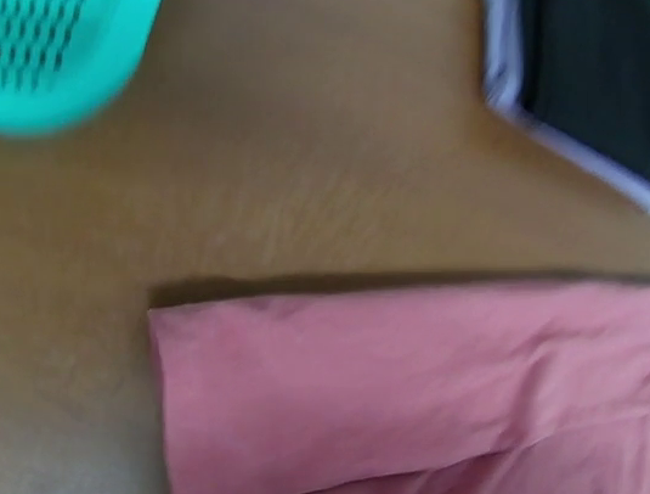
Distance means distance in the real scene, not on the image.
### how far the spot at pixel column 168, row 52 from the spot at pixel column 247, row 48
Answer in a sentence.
The real-world distance between the spot at pixel column 168, row 52 and the spot at pixel column 247, row 48 is approximately 4.4 cm.

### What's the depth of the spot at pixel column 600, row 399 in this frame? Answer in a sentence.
Looking through the camera, the spot at pixel column 600, row 399 is about 34.8 cm away.

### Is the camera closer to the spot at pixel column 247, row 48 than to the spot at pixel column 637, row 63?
Yep

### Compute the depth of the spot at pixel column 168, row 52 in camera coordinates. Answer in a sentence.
The spot at pixel column 168, row 52 sits 24.9 cm from the camera.

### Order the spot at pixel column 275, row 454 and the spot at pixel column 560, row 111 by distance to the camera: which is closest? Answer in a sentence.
In this photo, of the spot at pixel column 275, row 454 and the spot at pixel column 560, row 111, the one closer to the camera is the spot at pixel column 275, row 454.

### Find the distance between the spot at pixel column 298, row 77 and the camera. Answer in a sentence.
The z-distance from the camera to the spot at pixel column 298, row 77 is 27.5 cm.

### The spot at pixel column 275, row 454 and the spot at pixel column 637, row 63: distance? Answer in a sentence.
From the spot at pixel column 275, row 454 to the spot at pixel column 637, row 63 it is 40.3 cm.

